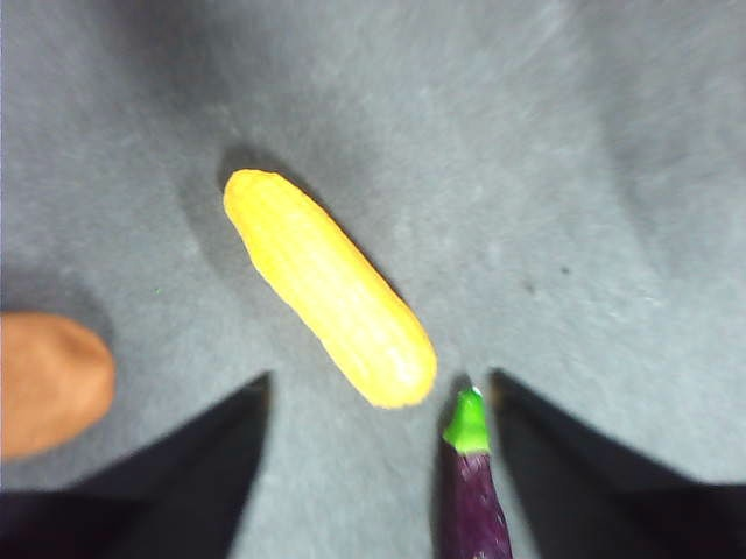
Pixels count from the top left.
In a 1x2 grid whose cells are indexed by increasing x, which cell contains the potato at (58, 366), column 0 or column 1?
Column 0.

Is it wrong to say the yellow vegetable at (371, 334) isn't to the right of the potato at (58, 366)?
Yes.

